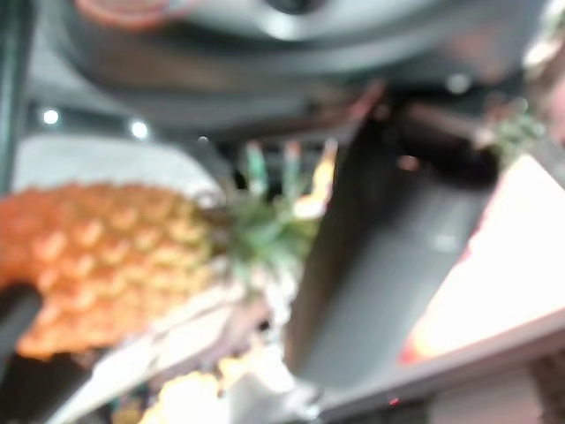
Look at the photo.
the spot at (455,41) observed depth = 13.7 centimeters
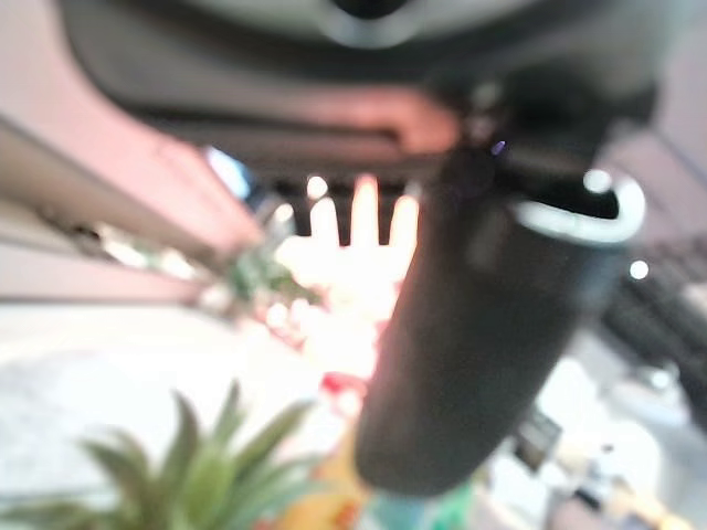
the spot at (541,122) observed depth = 4.6 centimeters
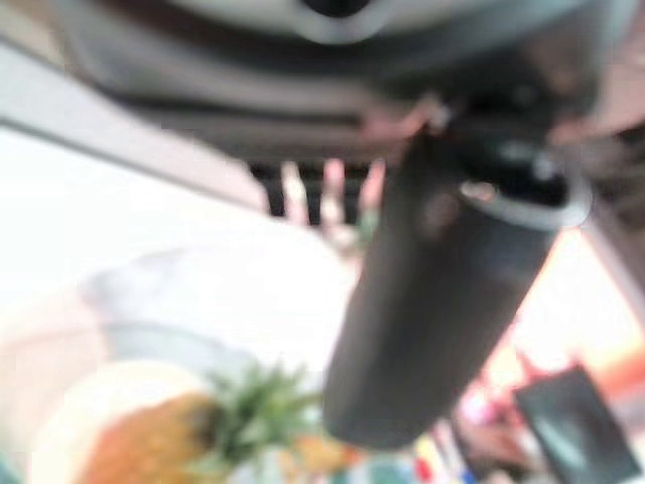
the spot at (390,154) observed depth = 7.5 centimeters
